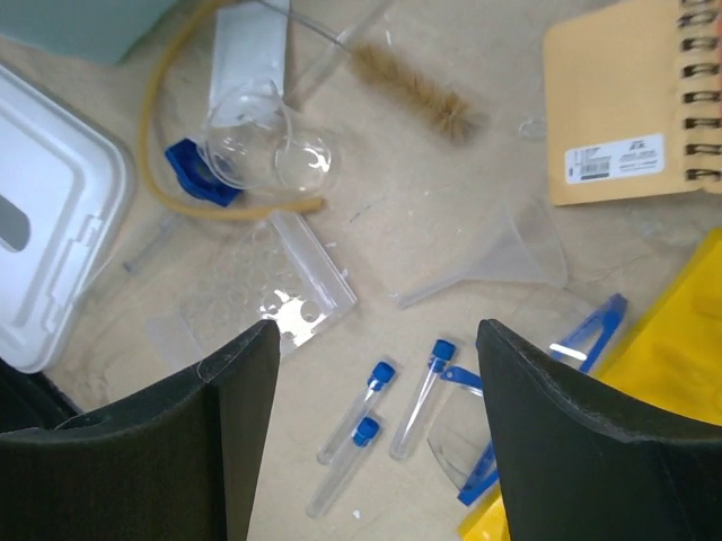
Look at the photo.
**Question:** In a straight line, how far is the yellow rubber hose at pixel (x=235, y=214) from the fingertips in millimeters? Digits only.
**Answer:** 210

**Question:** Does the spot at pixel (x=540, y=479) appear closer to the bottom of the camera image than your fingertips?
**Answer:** yes

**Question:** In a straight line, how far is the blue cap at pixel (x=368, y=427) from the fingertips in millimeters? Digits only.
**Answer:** 187

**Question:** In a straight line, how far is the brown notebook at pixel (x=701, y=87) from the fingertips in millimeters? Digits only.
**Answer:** 208

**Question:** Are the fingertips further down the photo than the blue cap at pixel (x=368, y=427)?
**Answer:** no

